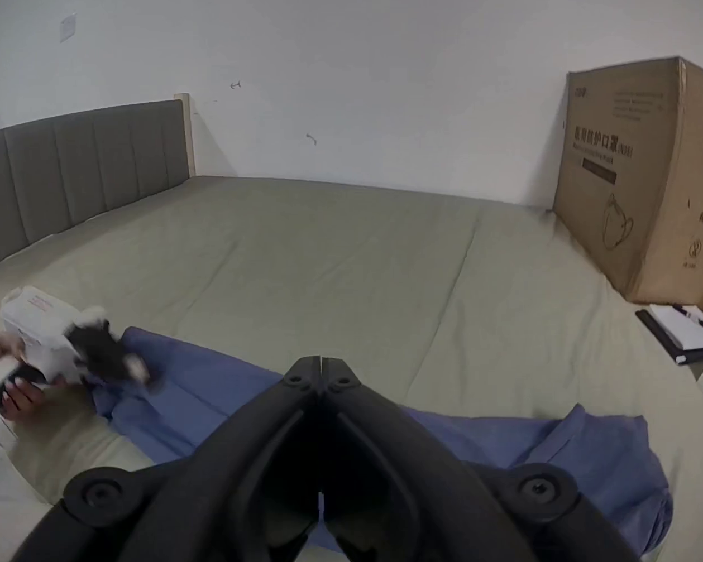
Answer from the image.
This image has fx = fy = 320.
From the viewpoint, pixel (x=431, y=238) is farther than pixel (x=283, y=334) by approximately 30.4 cm.
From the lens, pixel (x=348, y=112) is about 102.7 cm away.
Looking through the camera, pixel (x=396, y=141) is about 104.3 cm away.
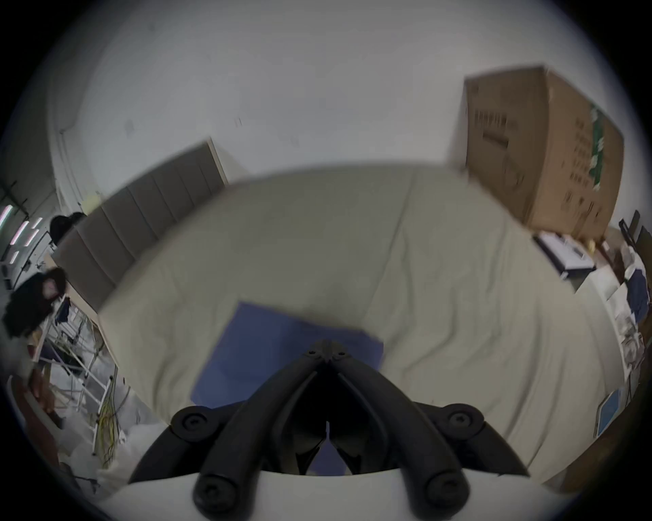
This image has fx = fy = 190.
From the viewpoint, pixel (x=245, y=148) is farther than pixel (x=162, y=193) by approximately 29.0 cm.
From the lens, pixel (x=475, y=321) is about 22.1 cm away.
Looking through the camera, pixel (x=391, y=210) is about 46.4 cm away.
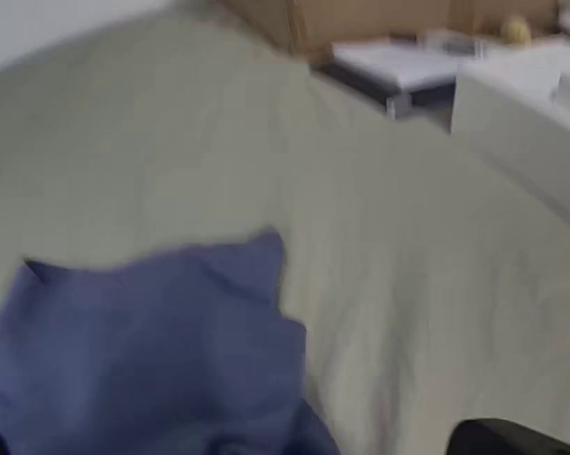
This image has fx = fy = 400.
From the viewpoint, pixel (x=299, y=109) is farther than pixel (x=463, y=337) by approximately 18.0 cm.
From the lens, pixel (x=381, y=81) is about 38.6 cm away.
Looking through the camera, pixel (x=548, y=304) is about 20.3 cm away.
